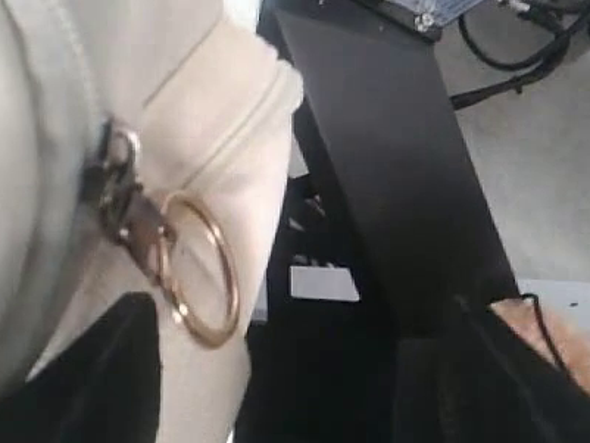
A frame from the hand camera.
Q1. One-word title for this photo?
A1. Zipper

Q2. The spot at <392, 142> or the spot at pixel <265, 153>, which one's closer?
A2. spot at pixel <265, 153>

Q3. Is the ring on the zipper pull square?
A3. No, it's round.

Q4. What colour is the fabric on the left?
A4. The fabric is a pale cream or beige.

